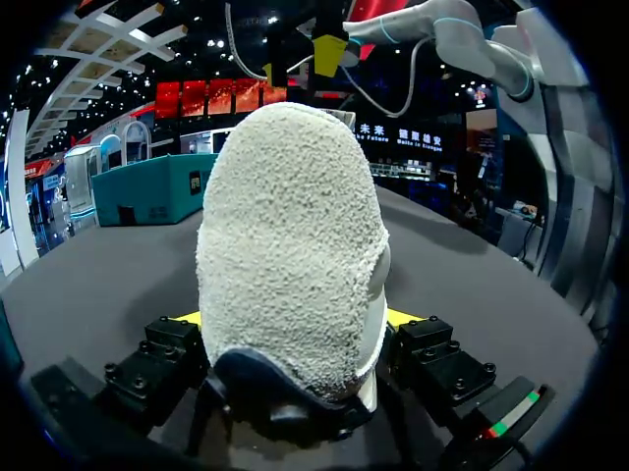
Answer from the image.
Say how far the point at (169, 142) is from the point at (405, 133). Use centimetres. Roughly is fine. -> 495
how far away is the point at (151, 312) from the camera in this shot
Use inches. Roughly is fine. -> 5
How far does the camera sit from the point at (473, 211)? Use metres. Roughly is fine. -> 2.64
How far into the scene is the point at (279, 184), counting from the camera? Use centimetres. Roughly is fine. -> 5
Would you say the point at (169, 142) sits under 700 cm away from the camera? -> Yes
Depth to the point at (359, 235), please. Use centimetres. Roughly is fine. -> 5
